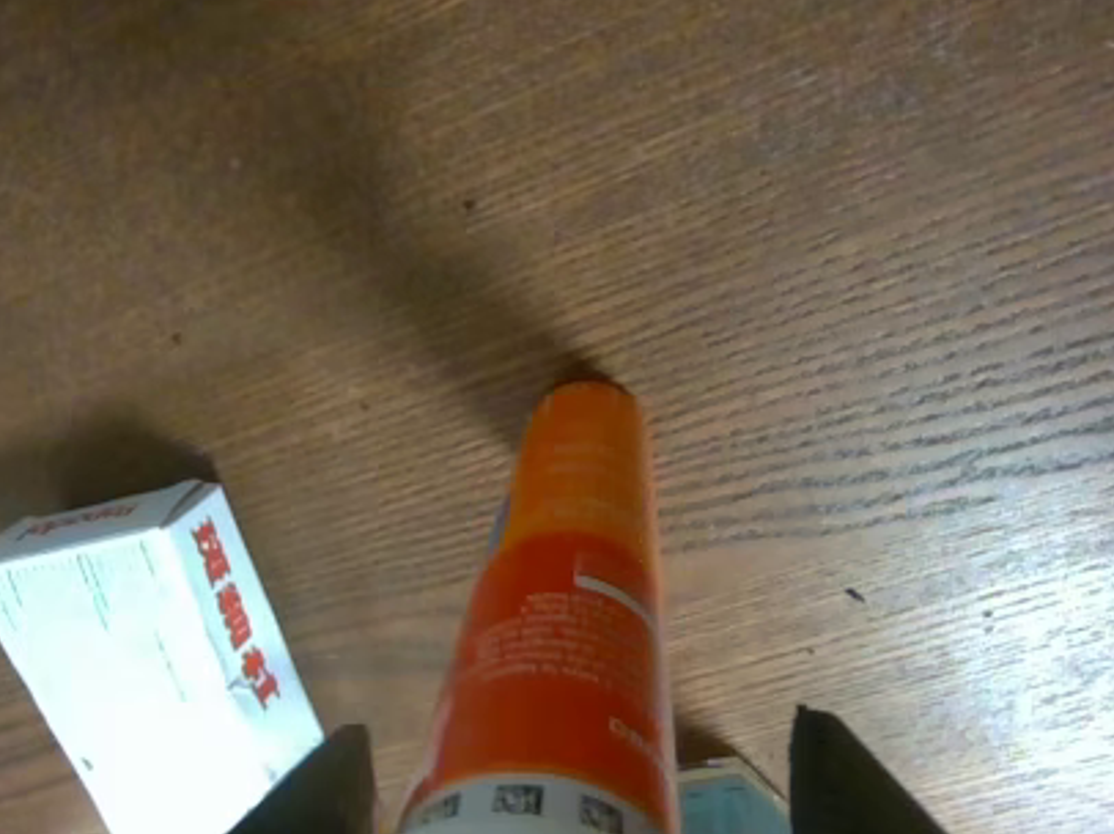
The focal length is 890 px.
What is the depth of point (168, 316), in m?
0.198
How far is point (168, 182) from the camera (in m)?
0.188
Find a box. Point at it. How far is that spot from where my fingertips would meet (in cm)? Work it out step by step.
Where the fingertips would meet: at (544, 774), depth ≈ 9.5 cm
Box: at (111, 585), depth ≈ 18.7 cm
Ahead = object depth - fingertip depth = 18.7 - 9.5 = 9.2 cm
Right of the fingertips ≈ -9.2 cm
Down from the fingertips ≈ -0.6 cm
Straight-line distance = sqrt(ahead^2 + right^2 + down^2) = sqrt(9.2^2 + (-9.2)^2 + (-0.6)^2) = 13.0 cm
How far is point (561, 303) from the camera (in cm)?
18.9
